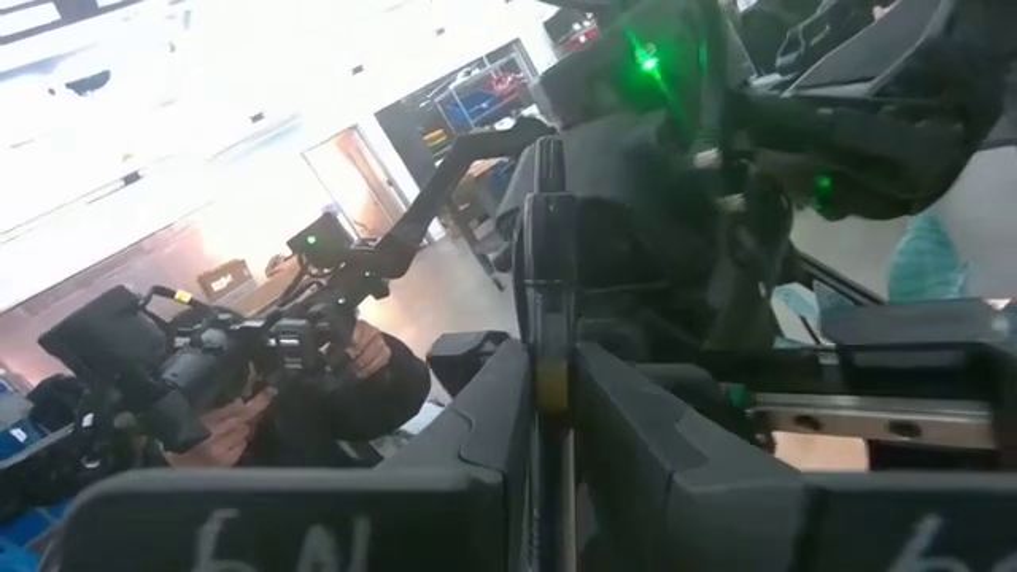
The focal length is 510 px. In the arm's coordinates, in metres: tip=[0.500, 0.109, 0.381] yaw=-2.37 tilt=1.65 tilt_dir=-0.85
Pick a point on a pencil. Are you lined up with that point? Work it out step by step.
Pencil: pixel (550, 343)
Going straight down, the gripper lands at: (553, 371)
Offset right in the image: about 0.003 m
Offset up in the image: about -0.010 m, after correcting for the viewing angle (in raw pixels, the point is above the landing spot)
Image right, in the arm's axes = (cos(yaw), sin(yaw)) = (cos(-2.37), sin(-2.37)) = (-0.717, -0.697)
Image up, in the arm's axes = (-sin(yaw), cos(yaw)) = (0.697, -0.717)
Move = offset right * image right + offset up * image up = 0.003 * (-0.717, -0.697) + (-0.010) * (0.697, -0.717) = (-0.009, 0.005) m
Goal = tip + move = (0.500, 0.109) + (-0.009, 0.005) = (0.491, 0.114) m
Distance to move = sqrt((-0.009)^2 + 0.005^2) = 0.010 m
Lined up (within 0.02 m)? 0.010 < 0.02, so yes
